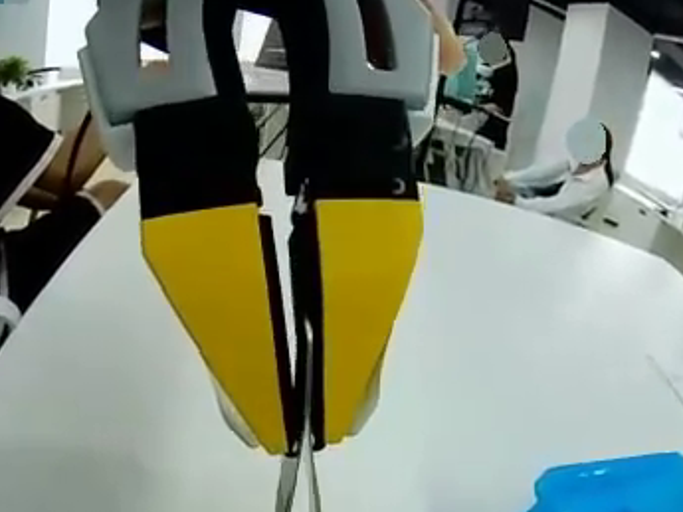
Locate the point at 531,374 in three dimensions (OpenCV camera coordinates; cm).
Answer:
(14.3, 8.1, 27.8)

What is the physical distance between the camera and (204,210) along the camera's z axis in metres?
0.07

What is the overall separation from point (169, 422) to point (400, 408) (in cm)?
12.5

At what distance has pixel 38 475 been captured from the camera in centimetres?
12.8

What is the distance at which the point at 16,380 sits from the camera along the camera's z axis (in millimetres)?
171

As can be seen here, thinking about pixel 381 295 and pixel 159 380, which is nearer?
pixel 381 295

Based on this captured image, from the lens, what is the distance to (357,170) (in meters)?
0.08

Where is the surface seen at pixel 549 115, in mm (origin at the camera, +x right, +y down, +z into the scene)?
(2288, -1656, 4068)

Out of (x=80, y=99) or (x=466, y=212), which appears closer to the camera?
(x=466, y=212)

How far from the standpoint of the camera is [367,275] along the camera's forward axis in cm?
7.4

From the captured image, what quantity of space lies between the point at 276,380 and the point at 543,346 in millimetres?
311

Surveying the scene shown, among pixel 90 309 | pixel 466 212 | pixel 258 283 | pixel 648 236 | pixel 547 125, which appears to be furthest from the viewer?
pixel 547 125

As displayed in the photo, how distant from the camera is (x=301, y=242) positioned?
0.255ft

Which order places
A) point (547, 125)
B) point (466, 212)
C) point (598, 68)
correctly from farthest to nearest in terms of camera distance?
1. point (547, 125)
2. point (598, 68)
3. point (466, 212)

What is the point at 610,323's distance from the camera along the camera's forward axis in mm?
403

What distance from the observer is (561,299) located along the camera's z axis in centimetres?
41.7

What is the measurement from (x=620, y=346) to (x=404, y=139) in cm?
40.7

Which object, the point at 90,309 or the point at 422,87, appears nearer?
the point at 422,87

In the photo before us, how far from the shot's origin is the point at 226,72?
74 millimetres

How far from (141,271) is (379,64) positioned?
10.63 inches

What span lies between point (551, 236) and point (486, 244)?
8.67 inches

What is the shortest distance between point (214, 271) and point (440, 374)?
0.22 m

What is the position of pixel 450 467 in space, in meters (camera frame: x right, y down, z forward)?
(0.058, 0.105, 0.188)
